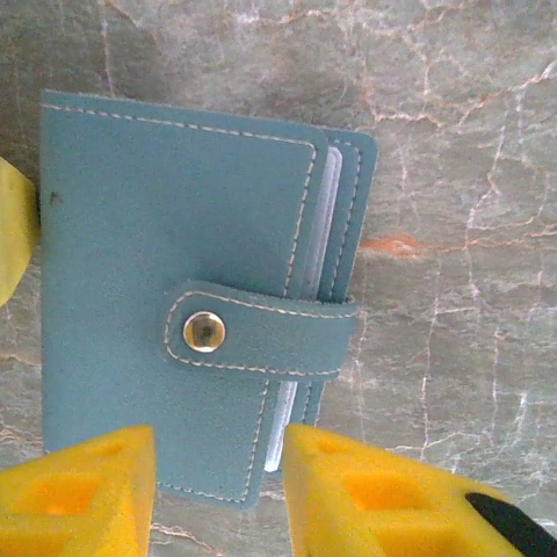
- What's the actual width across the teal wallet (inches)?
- 3.1 inches
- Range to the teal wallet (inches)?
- 4.1 inches
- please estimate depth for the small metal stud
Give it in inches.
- 4.2 inches
